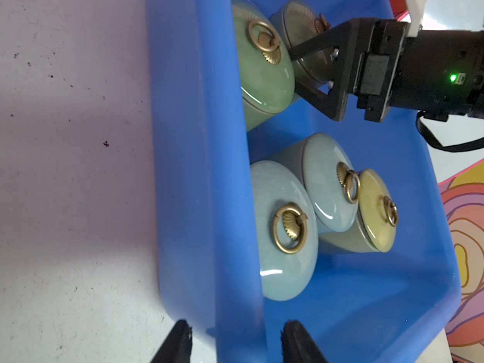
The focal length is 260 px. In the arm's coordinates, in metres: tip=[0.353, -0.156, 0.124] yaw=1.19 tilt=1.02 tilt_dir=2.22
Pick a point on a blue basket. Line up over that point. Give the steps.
Blue basket: pixel (375, 305)
Where the gripper would land: (236, 335)
Error right in the image ≈ 0.173 m
Error up in the image ≈ 0.003 m
Image right, in the arm's axes = (cos(yaw), sin(yaw)) = (cos(1.19), sin(1.19)) = (0.372, 0.928)
Image up, in the arm's axes = (-sin(yaw), cos(yaw)) = (-0.928, 0.372)
Move = error right · image right + error up · image up = 0.173 · (0.372, 0.928) + 0.003 · (-0.928, 0.372) = (0.062, 0.162) m
New position = tip + move = (0.353, -0.156) + (0.062, 0.162) = (0.415, 0.006) m
Distance to move = √(0.062² + 0.162²) = 0.173 m
Lined up already (within 0.02 m)? 0.173 ≥ 0.02, so no
